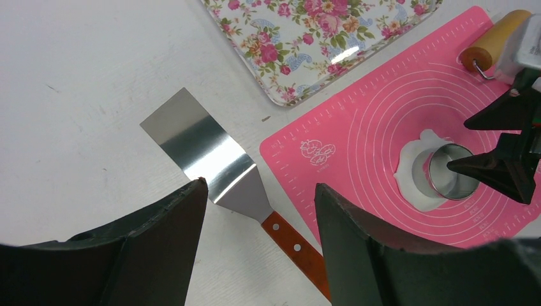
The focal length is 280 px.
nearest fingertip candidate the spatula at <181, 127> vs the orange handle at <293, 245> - The orange handle.
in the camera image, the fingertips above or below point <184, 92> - Below.
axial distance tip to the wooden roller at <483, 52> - 0.256 m.
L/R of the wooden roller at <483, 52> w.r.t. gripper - Right.
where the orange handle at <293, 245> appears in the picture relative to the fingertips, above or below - Below.
